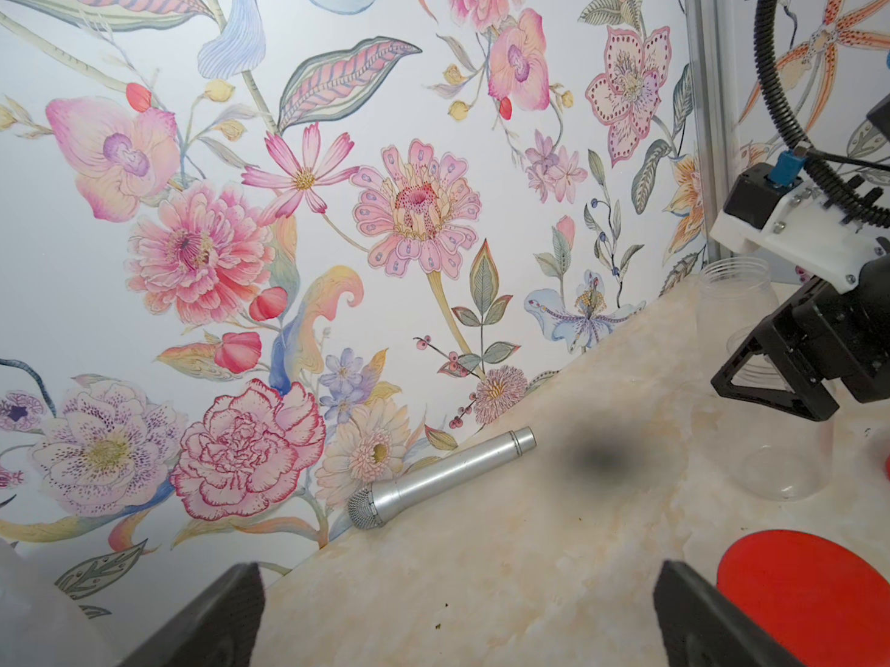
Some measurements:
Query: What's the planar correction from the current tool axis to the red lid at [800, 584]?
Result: right 14.9cm; down 7.7cm
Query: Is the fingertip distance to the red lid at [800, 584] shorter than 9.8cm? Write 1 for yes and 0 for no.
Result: 0
